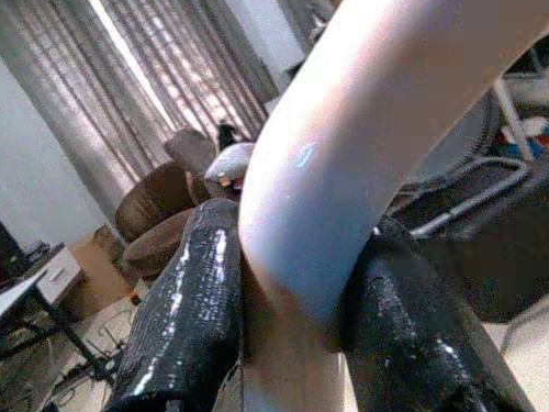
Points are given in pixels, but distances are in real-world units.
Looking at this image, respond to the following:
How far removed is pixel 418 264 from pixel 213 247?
3.3cm

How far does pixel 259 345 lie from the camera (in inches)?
3.01

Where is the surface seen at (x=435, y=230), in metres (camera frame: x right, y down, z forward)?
(0.358, 0.052, 1.015)

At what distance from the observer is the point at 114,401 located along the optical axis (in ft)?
0.190

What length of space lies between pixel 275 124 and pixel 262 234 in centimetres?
1.7

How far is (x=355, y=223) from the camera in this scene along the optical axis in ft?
0.224

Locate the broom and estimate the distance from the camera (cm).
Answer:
(384, 102), 6.3 cm

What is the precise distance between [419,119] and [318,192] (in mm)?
18

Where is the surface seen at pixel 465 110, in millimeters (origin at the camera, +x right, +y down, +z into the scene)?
(28, -14, 66)

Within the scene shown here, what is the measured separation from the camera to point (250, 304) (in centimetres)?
7.4

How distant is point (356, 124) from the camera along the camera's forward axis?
0.064 m

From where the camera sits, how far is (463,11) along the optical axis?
0.196ft

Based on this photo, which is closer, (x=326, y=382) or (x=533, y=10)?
(x=533, y=10)

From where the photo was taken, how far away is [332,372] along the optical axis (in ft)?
0.265

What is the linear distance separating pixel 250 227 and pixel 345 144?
0.061 ft

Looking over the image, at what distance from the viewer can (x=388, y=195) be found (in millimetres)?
69
